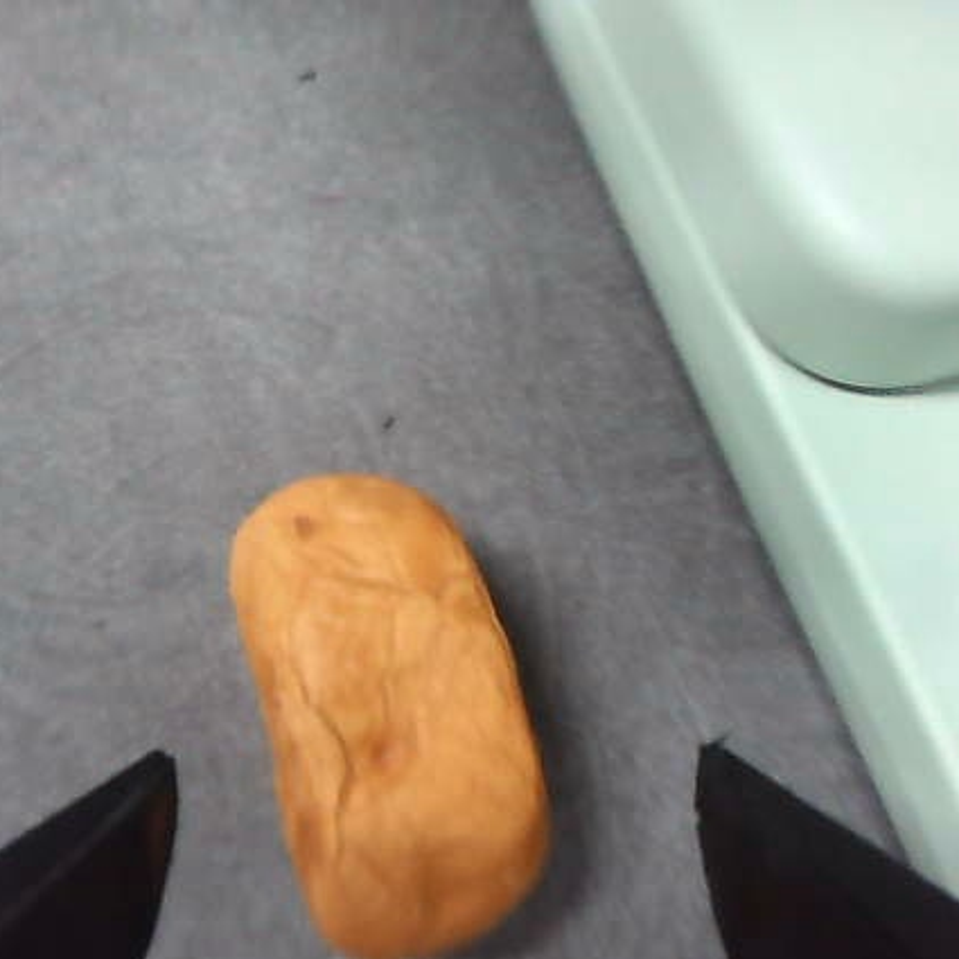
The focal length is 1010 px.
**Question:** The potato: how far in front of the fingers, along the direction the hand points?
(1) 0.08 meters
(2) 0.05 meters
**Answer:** (2)

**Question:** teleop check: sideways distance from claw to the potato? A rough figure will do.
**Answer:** Left by 0.01 meters.

